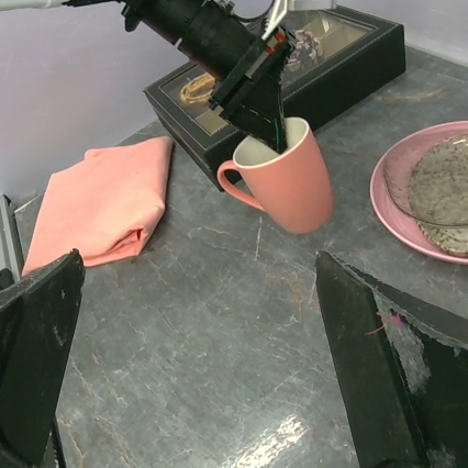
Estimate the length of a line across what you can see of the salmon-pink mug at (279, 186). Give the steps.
True span ≈ 11.0 cm
Endpoints: (257, 139), (301, 233)
Apparent span = √((301 - 257)² + (233 - 139)²) = 104 px
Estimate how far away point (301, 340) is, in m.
0.439
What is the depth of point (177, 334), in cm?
49.6
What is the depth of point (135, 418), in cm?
44.9
